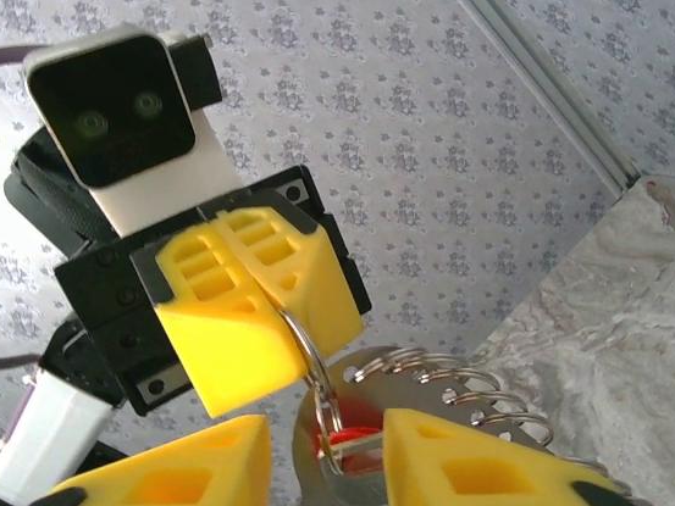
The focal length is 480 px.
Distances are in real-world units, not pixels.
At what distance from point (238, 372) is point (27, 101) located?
27.39 inches

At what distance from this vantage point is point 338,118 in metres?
0.720

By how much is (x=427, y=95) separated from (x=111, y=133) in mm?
657

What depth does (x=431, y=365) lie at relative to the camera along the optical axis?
120mm

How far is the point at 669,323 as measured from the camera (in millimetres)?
564

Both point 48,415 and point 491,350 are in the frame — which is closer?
point 48,415

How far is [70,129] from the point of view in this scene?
0.142 meters

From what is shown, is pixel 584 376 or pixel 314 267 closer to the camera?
pixel 314 267

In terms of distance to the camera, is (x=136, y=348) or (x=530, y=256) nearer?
(x=136, y=348)

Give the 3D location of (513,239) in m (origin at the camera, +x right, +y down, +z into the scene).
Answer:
(0.300, -0.023, 0.823)

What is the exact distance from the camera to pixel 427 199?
777mm

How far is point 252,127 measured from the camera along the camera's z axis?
0.699 meters

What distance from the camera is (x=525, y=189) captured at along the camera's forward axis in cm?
80.5

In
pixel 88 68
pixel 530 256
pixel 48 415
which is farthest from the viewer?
pixel 530 256

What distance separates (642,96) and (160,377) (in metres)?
0.718

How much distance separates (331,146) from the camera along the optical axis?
2.386 ft

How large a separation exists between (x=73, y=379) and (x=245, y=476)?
0.910 ft

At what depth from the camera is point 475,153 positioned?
2.538 ft

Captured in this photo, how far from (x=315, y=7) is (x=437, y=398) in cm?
68.4

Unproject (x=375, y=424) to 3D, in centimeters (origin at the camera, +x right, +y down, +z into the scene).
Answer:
(0.9, 3.9, 10.9)

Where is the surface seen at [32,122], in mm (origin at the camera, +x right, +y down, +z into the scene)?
(-421, -181, 638)

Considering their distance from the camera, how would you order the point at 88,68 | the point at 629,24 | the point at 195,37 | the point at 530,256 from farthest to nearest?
the point at 530,256
the point at 629,24
the point at 195,37
the point at 88,68

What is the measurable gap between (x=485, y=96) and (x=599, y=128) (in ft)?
0.637
